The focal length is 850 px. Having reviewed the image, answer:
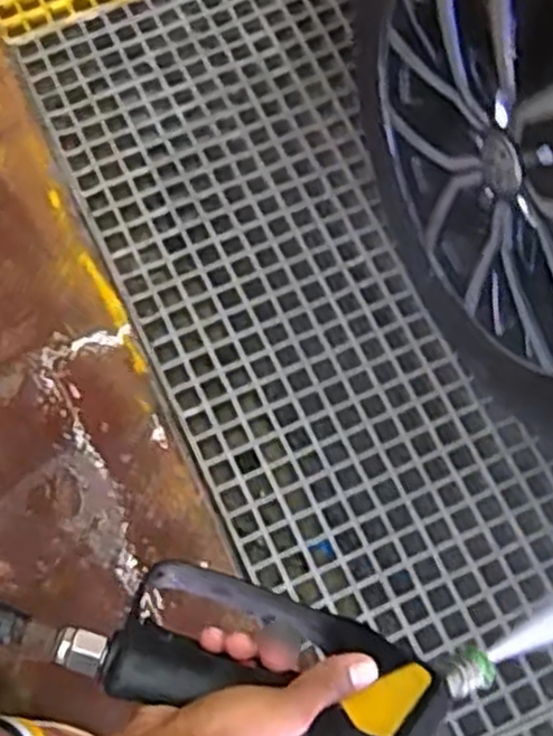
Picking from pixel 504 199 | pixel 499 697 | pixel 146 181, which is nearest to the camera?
pixel 504 199

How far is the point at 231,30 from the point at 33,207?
0.42 meters

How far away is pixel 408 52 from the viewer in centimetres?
97.8

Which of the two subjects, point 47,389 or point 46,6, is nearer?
point 47,389

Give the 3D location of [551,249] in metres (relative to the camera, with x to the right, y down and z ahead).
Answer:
(0.266, -0.114, 0.846)

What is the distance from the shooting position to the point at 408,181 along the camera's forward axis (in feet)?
3.73

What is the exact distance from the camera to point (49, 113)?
1293mm

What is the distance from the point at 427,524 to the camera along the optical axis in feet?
3.60

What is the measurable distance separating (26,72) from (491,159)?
76.6cm

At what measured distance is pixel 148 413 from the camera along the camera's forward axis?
113.6 centimetres

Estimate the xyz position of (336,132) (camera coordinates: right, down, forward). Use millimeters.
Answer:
(88, -348, 1289)

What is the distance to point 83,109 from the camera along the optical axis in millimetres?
1301

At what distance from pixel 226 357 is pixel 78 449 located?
234mm

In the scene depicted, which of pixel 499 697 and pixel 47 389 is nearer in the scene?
pixel 499 697

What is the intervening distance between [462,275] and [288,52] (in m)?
0.50

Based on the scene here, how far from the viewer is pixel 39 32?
1.34m

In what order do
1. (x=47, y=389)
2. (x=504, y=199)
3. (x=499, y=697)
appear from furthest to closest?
(x=47, y=389) > (x=499, y=697) > (x=504, y=199)

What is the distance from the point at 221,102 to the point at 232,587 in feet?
3.11

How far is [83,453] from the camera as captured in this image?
110.7 centimetres

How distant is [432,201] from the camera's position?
112.6cm

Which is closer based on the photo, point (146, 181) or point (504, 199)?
point (504, 199)

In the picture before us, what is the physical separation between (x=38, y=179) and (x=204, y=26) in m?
0.37

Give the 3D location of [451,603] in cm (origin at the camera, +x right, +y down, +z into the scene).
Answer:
(21.7, 29.2, 105.4)
